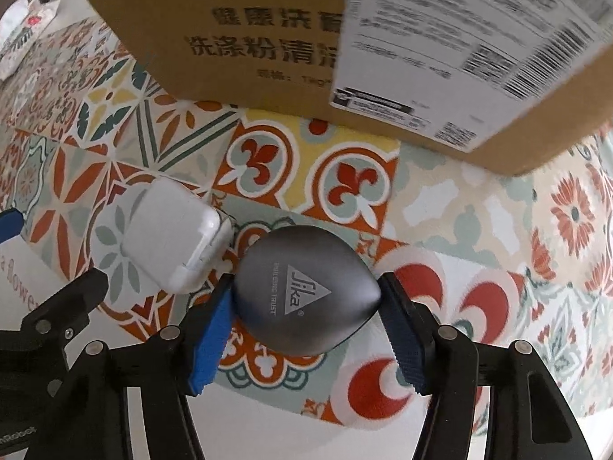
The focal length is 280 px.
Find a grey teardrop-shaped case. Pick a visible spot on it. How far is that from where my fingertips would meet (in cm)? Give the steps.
Where the fingertips would meet: pixel (310, 284), depth ≈ 12.9 cm
Grey teardrop-shaped case: pixel (304, 293), depth ≈ 9.6 cm
Forward = object depth - fingertip depth = 9.6 - 12.9 = -3.3 cm
Right of the fingertips ≈ -0.2 cm
Down from the fingertips ≈ -0.6 cm
Distance = sqrt(forward^2 + right^2 + down^2) = sqrt((-3.3)^2 + (-0.2)^2 + (-0.6)^2) = 3.4 cm
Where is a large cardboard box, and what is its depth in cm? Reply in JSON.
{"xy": [304, 11], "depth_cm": 7.2}
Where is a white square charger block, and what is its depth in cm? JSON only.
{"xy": [174, 234], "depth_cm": 10.9}
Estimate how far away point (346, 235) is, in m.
0.132
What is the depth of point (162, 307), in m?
0.130
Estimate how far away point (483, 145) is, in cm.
11.2
